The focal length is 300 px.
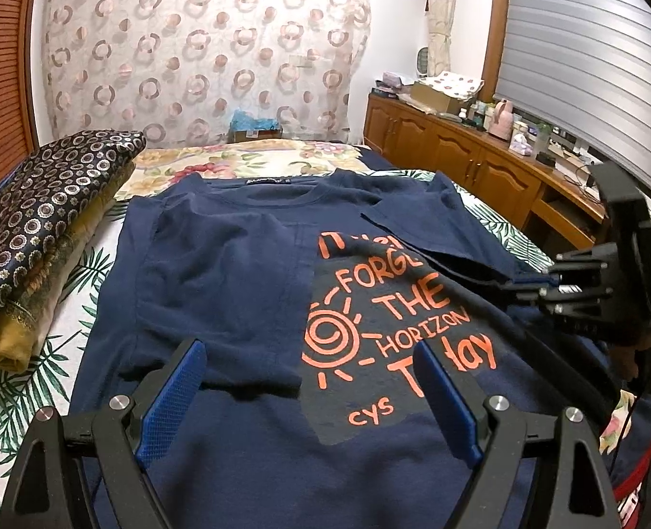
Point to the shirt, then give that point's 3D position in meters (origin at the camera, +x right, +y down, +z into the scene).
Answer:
(230, 288), at (-0.070, 0.018, 0.212)

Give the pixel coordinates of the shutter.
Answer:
(604, 63)

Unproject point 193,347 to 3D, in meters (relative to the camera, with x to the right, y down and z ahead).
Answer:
(-0.049, 0.031, 0.100)

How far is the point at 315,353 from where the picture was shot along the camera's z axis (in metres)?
0.192

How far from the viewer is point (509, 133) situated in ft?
4.314

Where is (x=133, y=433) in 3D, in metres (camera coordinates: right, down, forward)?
(-0.049, 0.044, 0.056)

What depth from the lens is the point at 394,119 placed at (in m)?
1.822

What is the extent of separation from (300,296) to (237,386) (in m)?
0.085

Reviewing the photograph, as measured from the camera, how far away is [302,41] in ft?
5.085

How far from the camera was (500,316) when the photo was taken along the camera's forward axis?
224 mm

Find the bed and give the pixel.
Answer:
(19, 404)

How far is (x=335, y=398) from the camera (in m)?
0.166

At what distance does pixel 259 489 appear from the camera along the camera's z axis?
0.374 feet

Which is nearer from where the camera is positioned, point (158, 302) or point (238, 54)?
point (158, 302)

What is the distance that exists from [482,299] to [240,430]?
8.64 inches

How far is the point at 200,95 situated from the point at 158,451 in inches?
80.02

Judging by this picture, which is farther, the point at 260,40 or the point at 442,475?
the point at 260,40

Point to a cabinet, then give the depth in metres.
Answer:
(455,154), 1.417 metres

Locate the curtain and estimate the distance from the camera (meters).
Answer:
[201,53], 1.387 meters

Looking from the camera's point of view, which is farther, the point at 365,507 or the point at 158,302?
the point at 158,302

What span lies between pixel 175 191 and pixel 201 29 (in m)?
1.766

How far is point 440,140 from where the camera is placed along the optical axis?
149.7 centimetres
